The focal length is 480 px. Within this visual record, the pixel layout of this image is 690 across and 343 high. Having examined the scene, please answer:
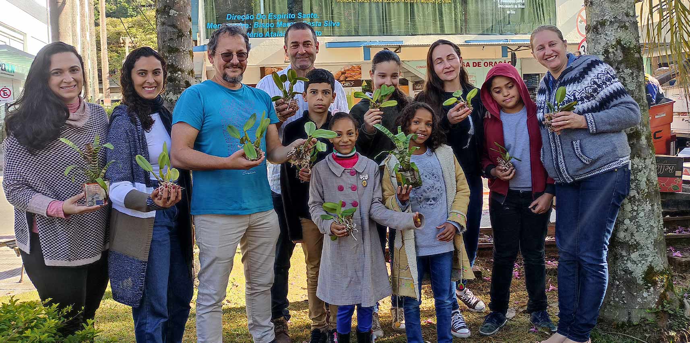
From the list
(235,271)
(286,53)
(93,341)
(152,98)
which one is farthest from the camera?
(235,271)

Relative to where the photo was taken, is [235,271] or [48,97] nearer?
[48,97]

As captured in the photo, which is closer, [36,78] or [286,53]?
[36,78]

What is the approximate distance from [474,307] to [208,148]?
8.72ft

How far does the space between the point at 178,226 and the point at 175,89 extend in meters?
2.21

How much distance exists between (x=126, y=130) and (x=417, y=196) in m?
1.89

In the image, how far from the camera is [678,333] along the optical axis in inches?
131

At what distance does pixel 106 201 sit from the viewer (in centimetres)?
265

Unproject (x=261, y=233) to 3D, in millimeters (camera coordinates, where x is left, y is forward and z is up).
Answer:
(535, 3092, -395)

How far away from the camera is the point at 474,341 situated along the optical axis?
3598 mm

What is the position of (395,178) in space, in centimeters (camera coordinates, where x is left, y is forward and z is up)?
(-34, 331, -5)

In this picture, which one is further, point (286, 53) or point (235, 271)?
point (235, 271)

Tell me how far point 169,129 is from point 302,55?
1232mm

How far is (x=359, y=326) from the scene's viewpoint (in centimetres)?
324

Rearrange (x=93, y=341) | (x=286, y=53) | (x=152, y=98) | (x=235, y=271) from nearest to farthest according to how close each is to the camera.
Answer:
(x=93, y=341), (x=152, y=98), (x=286, y=53), (x=235, y=271)

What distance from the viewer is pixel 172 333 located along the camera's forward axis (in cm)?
313

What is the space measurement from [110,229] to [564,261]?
288 cm

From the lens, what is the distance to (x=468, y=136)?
12.1 ft

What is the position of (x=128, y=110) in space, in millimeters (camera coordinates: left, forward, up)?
(1289, 2875, 362)

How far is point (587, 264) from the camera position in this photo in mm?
3123

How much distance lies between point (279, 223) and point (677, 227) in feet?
18.2

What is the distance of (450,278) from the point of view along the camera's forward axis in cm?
331

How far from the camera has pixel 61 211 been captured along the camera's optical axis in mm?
2543
